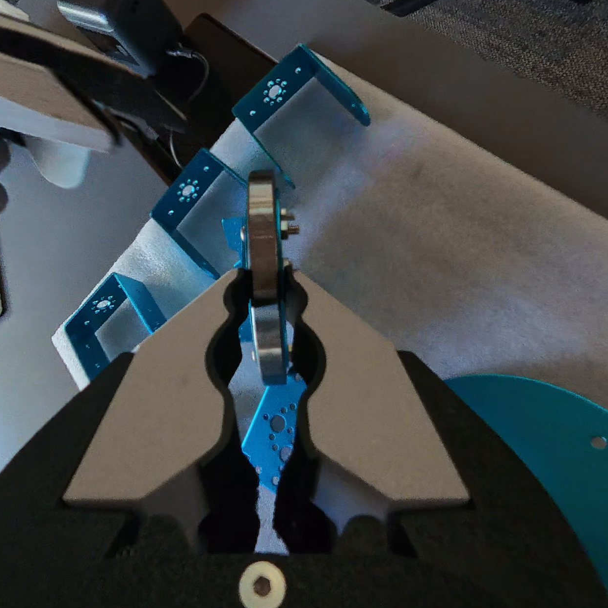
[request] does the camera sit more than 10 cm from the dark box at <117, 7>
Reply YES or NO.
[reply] YES
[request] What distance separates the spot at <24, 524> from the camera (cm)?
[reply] About 5.5 cm.
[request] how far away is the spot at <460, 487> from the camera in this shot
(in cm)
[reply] Roughly 6.7 cm from the viewpoint.
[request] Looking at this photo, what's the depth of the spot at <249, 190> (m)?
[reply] Its depth is about 0.147 m.
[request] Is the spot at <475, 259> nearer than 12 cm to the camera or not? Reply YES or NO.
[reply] NO
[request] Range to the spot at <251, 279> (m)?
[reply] Close to 0.135 m.
